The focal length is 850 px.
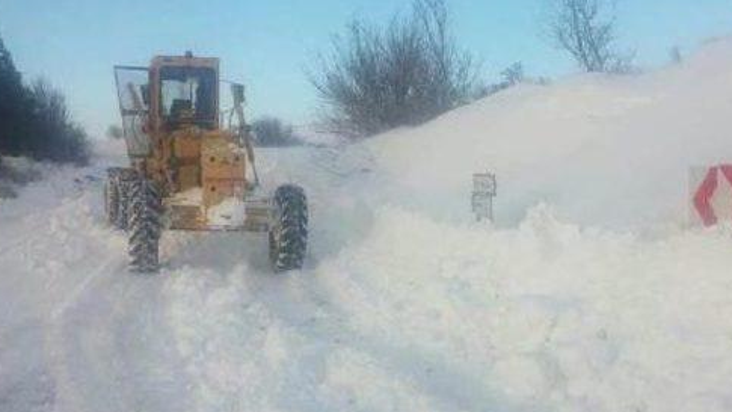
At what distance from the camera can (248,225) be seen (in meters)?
11.6

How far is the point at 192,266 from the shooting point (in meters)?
11.5

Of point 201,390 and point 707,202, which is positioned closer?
point 201,390

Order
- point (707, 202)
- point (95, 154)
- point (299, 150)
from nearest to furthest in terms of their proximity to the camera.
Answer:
point (707, 202) < point (299, 150) < point (95, 154)

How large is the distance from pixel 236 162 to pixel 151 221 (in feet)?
4.66

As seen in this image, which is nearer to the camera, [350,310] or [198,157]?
[350,310]

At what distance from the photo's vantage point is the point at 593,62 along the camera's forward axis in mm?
22757

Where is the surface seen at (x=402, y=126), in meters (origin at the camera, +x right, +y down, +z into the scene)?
(1.15, -2.54, 26.80)

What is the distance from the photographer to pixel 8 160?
1395 inches

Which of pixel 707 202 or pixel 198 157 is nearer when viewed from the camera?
pixel 707 202

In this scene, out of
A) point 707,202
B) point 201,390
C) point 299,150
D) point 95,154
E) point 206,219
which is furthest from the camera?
point 95,154

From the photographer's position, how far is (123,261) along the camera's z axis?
12.1 metres

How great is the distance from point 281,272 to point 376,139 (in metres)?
13.8

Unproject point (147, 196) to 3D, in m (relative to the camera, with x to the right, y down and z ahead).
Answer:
(-2.89, -0.12, 11.36)

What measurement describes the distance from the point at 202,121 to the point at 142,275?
3245 mm

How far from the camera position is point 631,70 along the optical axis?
67.6 feet

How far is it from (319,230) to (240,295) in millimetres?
5193

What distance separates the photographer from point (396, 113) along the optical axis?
2745 cm

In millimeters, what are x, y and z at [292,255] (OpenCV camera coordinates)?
(-966, 651, 11164)

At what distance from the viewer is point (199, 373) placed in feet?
21.3

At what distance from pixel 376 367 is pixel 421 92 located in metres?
21.6

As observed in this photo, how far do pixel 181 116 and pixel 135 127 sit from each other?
134 centimetres

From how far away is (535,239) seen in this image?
32.0 feet
